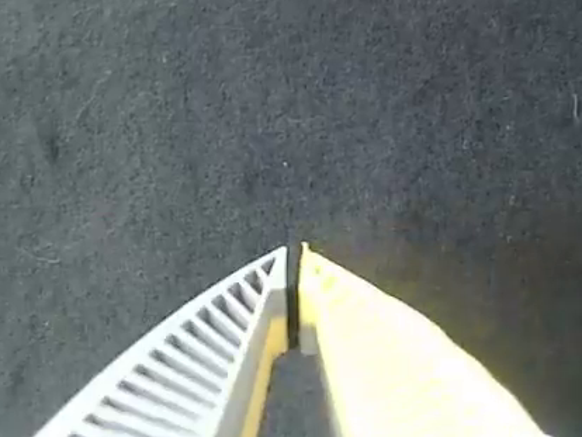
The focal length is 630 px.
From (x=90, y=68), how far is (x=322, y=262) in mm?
123

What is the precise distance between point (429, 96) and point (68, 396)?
12.9cm

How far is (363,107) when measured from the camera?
0.17m

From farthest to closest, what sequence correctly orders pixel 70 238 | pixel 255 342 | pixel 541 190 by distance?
pixel 70 238
pixel 541 190
pixel 255 342

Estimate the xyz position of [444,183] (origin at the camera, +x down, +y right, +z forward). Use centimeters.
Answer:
(-0.9, 3.9, 16.0)

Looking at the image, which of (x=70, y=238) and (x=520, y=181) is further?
(x=70, y=238)

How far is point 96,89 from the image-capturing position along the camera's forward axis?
0.21 meters

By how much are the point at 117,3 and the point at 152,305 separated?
0.335ft

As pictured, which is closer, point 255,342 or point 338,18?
point 255,342

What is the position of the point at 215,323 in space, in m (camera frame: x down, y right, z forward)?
(0.018, -0.013, 0.110)

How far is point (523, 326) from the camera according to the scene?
146mm

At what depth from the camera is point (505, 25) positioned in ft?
0.54

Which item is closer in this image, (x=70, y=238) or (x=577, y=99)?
(x=577, y=99)

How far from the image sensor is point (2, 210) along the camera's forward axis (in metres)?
0.21

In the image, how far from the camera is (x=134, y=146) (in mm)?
197

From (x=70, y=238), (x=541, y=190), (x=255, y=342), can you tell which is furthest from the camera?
(x=70, y=238)

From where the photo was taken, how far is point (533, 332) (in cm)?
14.5

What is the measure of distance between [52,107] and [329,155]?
0.321 ft

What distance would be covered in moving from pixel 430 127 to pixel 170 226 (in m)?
0.08

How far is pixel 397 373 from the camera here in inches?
3.76

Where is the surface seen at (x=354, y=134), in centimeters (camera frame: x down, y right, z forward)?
(-2.3, 1.7, 17.2)

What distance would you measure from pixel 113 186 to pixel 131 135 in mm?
16

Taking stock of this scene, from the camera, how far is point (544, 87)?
0.513 feet
